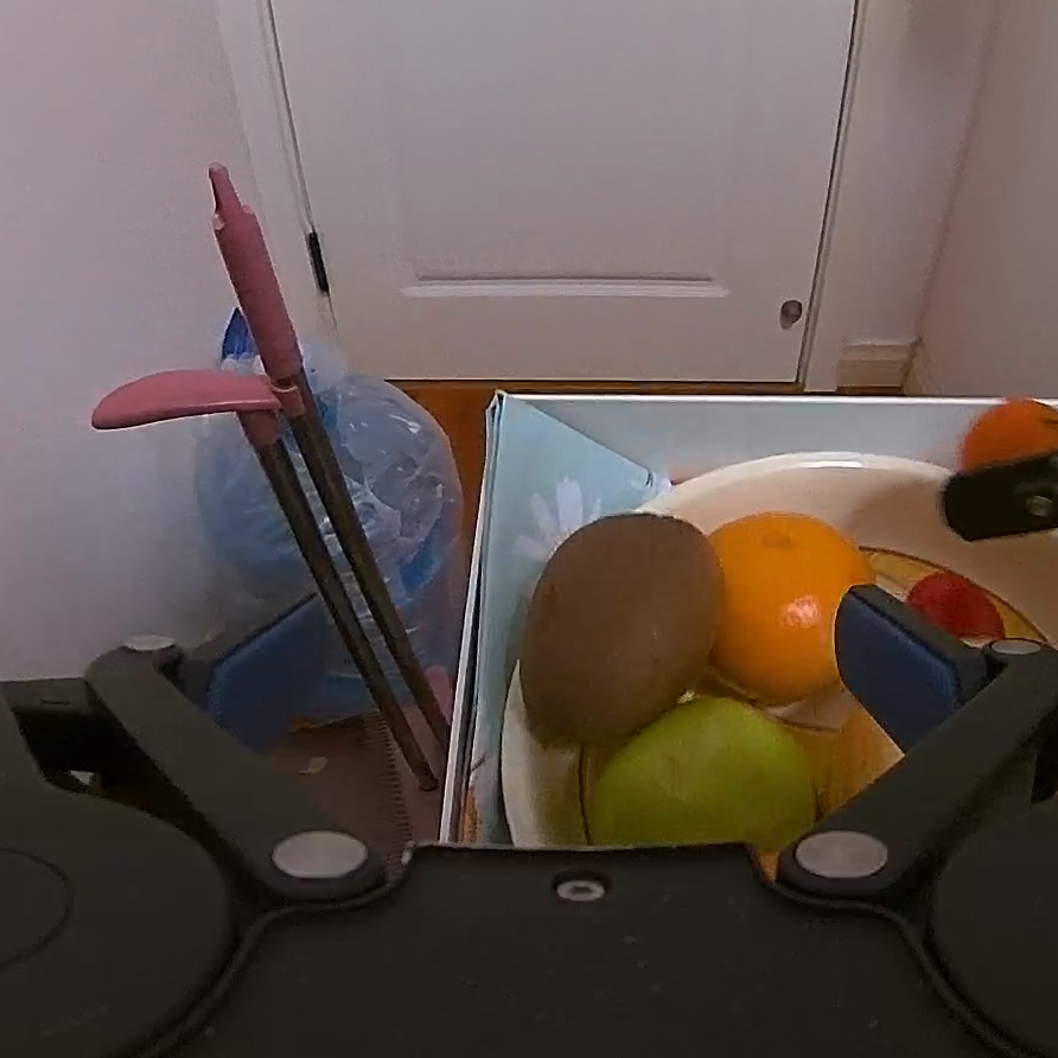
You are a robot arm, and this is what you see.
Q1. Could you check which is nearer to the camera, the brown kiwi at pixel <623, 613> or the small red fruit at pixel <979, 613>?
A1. brown kiwi

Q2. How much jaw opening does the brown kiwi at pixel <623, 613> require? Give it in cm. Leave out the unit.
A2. 4.6

